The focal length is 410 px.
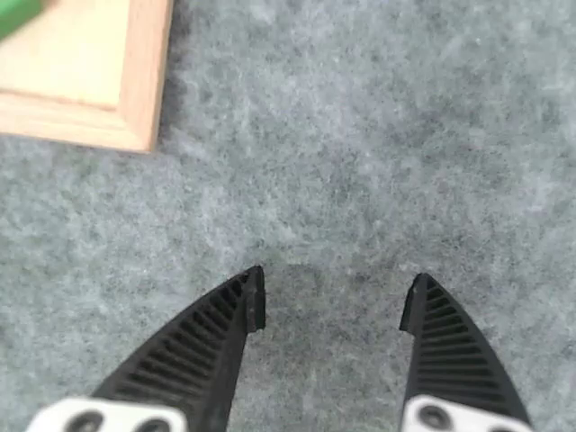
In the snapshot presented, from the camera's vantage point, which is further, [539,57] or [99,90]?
[539,57]

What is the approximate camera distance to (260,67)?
0.124 metres

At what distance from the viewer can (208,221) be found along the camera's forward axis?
12.4cm

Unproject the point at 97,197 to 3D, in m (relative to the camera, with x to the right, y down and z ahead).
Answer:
(-0.053, -0.004, 0.118)

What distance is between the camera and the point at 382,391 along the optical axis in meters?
0.135

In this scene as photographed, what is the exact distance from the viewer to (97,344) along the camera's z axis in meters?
0.120

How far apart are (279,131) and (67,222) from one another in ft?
0.220

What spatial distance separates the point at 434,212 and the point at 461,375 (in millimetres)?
60

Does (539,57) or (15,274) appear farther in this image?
(539,57)

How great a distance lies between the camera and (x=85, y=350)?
0.392 ft

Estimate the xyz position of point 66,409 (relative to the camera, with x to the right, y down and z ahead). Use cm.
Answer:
(-3.8, 3.4, 7.1)

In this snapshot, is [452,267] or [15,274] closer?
[15,274]

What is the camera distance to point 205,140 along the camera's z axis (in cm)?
12.3

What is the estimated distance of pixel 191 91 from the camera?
0.121 metres

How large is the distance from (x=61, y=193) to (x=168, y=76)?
4.5cm

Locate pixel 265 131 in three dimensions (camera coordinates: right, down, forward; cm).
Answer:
(-0.6, -2.4, 12.6)

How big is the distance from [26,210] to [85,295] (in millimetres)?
29

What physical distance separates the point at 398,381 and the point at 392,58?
10.5 centimetres

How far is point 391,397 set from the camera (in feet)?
0.446

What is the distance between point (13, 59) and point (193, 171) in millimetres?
54

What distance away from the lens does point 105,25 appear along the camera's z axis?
0.365 feet
